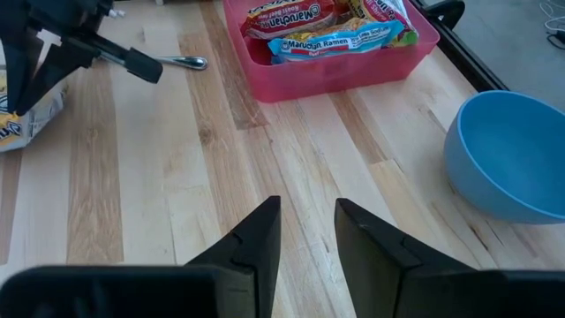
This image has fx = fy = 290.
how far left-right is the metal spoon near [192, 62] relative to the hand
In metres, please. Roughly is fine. 0.13 left
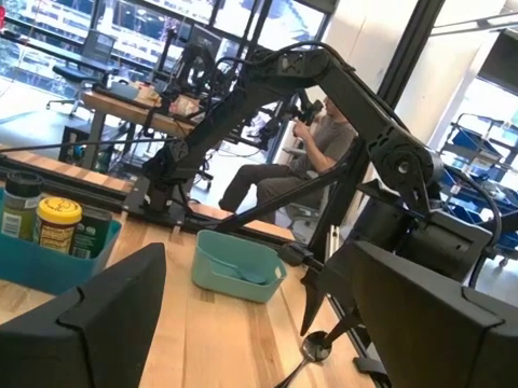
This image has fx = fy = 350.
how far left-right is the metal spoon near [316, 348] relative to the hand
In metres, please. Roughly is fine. 0.11 right
